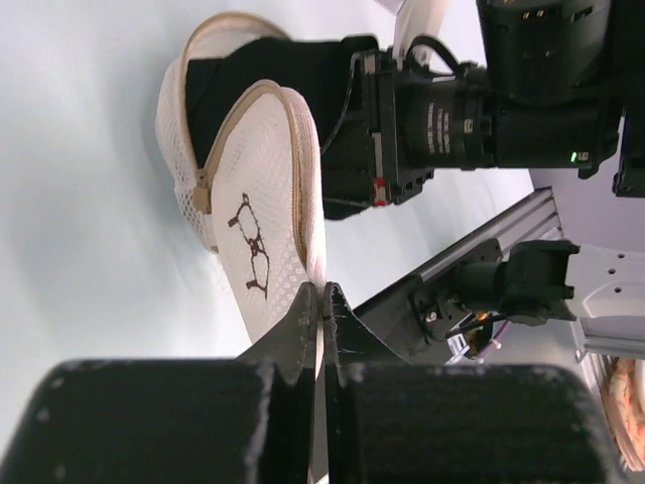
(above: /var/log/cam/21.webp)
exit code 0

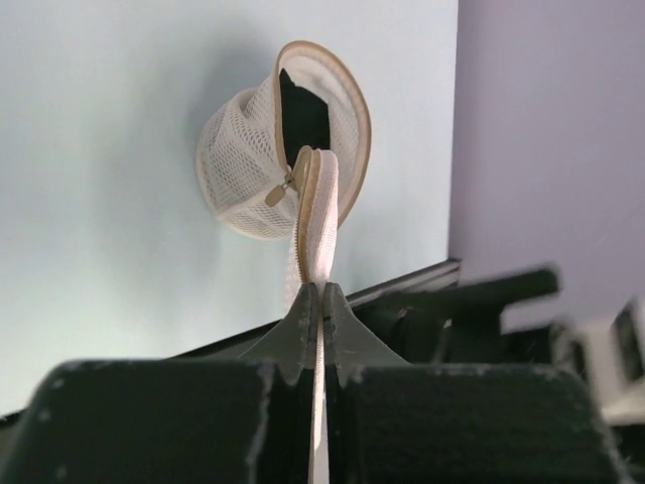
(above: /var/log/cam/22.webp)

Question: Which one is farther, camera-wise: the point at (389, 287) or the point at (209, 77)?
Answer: The point at (389, 287) lies farther out.

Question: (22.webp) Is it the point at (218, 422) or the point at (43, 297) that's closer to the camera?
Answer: the point at (218, 422)

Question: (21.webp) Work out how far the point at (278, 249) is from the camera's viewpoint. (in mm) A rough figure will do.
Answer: 160 millimetres, roughly.

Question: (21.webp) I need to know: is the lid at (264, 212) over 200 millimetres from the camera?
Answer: nope

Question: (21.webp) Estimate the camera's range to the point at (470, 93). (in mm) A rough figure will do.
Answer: About 223 millimetres.

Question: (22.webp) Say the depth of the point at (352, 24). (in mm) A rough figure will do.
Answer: Around 503 millimetres.

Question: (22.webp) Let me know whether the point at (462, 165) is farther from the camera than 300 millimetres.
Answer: yep

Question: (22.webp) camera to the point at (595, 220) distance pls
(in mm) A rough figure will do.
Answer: 625 millimetres, roughly.

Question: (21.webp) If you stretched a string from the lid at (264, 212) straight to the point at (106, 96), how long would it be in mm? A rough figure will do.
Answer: Roughly 222 millimetres in a straight line.

